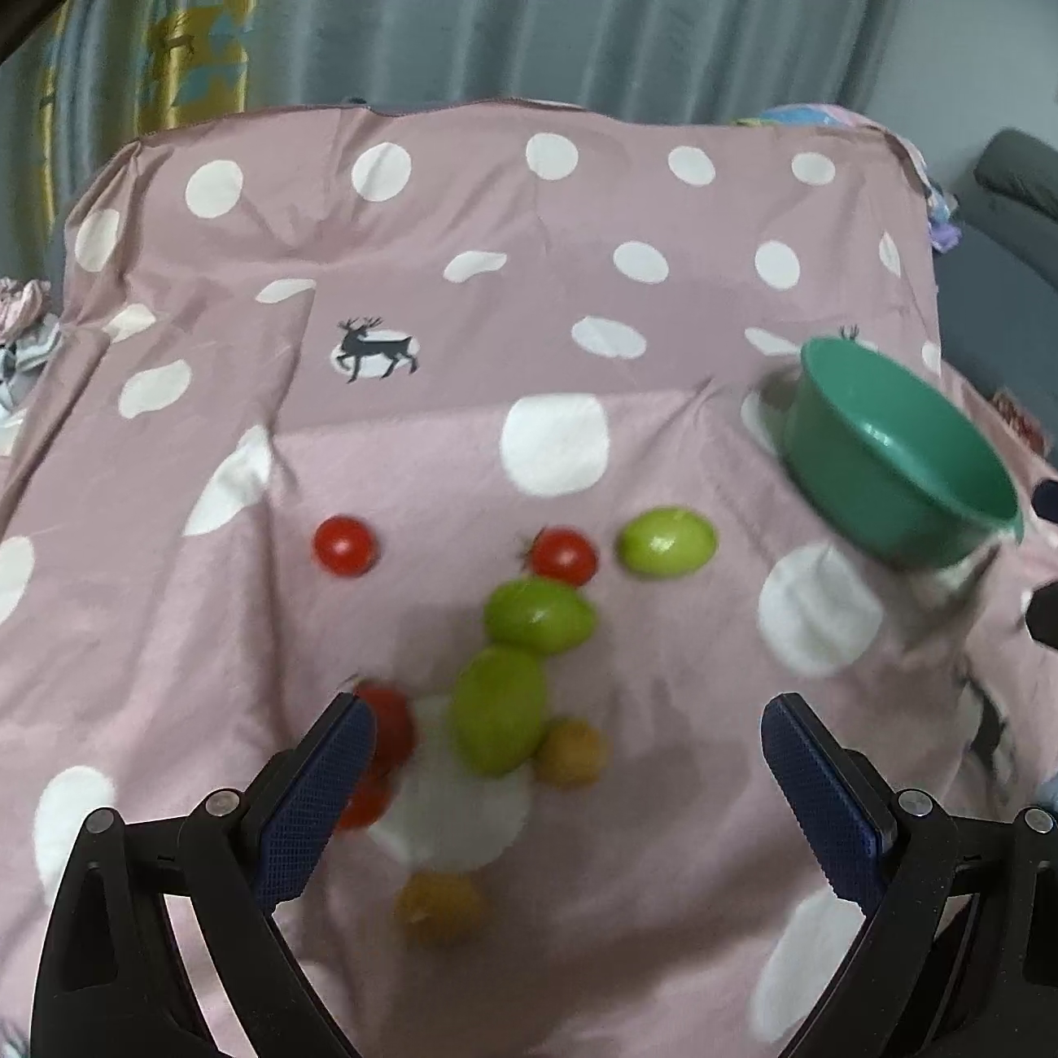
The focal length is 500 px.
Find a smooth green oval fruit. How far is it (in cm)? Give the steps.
Location: (540, 615)
Edges: (488, 601), (595, 629)
Span in the image = sqrt((595 - 488)^2 + (629 - 601)^2) = 111 px
Real span: about 4.5 cm
Distance from the camera = focal length * real span / span in the image = 500 * 4.5 / 111 = 20.3 cm
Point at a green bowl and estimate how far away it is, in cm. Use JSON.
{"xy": [889, 461], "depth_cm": 23.3}
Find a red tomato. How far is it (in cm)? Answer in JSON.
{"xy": [346, 545], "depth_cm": 20.6}
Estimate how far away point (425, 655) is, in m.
0.201
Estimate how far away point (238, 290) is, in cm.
37.5
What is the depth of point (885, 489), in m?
0.247
